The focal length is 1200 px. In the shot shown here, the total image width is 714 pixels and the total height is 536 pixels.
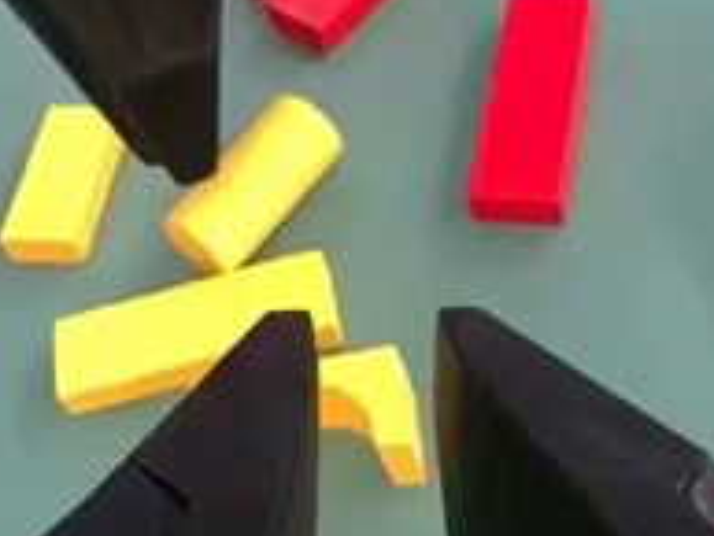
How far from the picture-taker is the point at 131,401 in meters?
0.378

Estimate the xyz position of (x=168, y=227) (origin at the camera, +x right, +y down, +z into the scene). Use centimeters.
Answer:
(-6.1, -1.4, 38.6)

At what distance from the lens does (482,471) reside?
9.1 centimetres

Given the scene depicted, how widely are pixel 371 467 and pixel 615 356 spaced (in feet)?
0.251

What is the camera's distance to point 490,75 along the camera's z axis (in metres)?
0.406

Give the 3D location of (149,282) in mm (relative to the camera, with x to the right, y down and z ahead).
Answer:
(-70, 4, 403)

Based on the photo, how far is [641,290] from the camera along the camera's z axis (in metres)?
0.362

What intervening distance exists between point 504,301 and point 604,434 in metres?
0.290

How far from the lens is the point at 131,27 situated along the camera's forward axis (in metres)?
0.271

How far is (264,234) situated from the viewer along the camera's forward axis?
1.273 ft

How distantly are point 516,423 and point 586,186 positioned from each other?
1.021ft

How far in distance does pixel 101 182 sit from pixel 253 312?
90mm

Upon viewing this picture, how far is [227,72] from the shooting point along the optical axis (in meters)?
0.451

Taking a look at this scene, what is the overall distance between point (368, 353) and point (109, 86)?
10.6cm

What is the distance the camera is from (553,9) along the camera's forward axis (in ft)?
1.357

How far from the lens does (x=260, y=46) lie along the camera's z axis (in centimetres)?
45.3

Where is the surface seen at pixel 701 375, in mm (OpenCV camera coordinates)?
(95, 29, 344)

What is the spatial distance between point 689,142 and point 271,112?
5.31 inches
